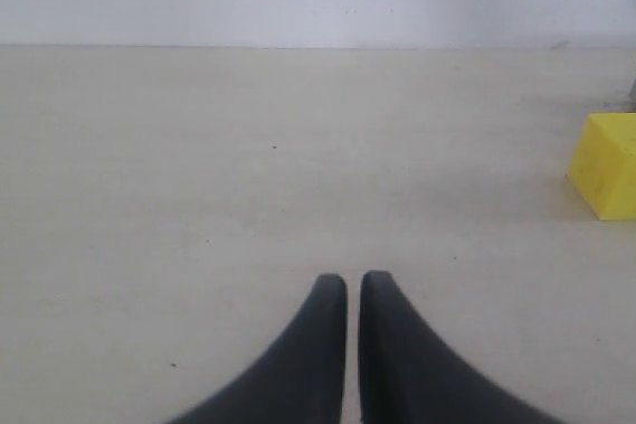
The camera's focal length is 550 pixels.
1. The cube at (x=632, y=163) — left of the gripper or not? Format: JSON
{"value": false}
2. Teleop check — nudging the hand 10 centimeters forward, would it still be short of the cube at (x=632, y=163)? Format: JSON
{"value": true}
